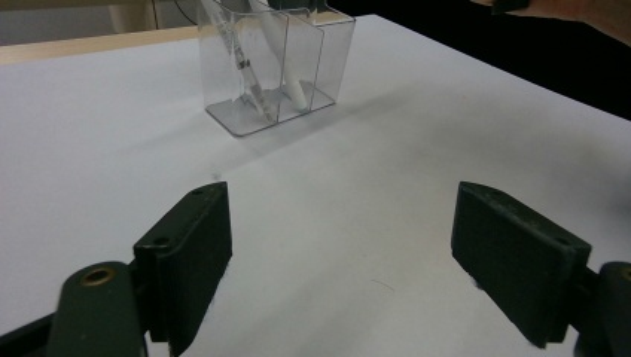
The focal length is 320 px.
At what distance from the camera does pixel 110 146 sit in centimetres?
24.5

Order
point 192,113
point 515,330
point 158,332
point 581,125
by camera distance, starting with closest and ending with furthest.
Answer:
point 158,332, point 515,330, point 192,113, point 581,125

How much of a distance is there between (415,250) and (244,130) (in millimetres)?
167

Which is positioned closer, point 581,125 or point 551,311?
point 551,311

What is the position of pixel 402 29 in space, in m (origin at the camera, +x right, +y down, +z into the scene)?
(0.162, -0.278, 0.597)

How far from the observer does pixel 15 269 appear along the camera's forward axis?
6.55 inches

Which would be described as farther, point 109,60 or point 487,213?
point 109,60

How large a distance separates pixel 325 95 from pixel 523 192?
202 millimetres

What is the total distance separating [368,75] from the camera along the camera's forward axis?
0.42m

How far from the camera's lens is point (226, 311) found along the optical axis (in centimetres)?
16.8

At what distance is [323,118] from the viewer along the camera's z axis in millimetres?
323

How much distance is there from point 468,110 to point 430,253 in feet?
0.78

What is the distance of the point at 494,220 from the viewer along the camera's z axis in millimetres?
81

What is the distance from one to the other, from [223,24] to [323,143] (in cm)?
12.4

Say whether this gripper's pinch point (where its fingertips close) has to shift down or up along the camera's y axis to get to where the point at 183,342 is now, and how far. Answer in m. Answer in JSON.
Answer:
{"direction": "down", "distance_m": 0.028}

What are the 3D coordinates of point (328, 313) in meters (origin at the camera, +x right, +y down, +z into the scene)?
(0.007, 0.073, 0.176)

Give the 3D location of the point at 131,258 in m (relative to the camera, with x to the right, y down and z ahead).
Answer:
(-0.103, 0.045, 0.181)

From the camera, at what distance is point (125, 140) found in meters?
0.25

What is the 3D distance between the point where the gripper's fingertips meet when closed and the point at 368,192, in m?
0.14

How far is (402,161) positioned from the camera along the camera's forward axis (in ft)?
0.95

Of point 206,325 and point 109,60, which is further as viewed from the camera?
point 109,60

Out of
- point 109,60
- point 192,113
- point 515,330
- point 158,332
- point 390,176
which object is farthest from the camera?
point 109,60

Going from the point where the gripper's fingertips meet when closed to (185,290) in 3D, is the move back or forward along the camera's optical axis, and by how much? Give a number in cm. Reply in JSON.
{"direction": "back", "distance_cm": 4.6}

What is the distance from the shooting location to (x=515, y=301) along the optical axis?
76 mm

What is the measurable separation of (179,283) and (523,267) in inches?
2.98

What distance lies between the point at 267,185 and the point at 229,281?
0.08m

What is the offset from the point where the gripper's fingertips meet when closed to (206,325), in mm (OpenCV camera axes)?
(-64, 66, 48)
